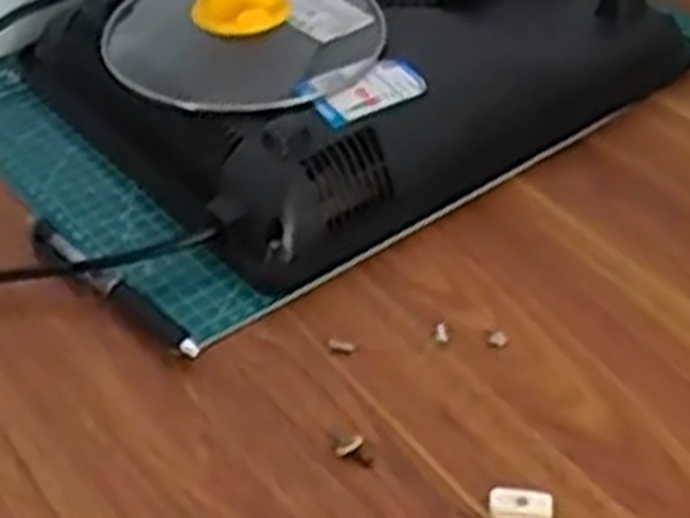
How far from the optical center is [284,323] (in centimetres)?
57.6

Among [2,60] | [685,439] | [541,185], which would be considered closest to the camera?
[685,439]

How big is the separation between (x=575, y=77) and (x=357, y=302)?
21.6cm

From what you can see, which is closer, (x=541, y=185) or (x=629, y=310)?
(x=629, y=310)

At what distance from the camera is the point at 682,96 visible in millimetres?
716

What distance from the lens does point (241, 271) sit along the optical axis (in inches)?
23.35

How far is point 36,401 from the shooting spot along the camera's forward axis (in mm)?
553

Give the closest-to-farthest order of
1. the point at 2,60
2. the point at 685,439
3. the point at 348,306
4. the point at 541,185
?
the point at 685,439 → the point at 348,306 → the point at 541,185 → the point at 2,60

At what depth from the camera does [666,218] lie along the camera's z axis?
25.16 inches

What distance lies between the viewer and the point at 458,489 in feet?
1.64

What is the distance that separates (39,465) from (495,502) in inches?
7.82

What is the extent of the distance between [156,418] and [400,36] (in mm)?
270

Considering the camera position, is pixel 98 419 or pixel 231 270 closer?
pixel 98 419

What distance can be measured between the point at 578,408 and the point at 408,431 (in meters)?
0.08

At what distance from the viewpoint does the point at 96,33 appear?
67.5 centimetres

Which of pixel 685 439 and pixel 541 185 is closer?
pixel 685 439

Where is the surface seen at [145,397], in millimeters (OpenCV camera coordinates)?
(-92, 63, 543)

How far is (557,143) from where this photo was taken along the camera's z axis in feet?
2.25

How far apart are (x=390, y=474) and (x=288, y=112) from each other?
202mm

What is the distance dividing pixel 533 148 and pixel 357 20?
128 millimetres

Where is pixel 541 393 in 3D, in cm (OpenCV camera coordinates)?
(9.1, 6.2, 54.4)

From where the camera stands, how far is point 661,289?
599 millimetres

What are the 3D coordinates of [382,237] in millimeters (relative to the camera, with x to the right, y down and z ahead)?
(20, -11, 621)
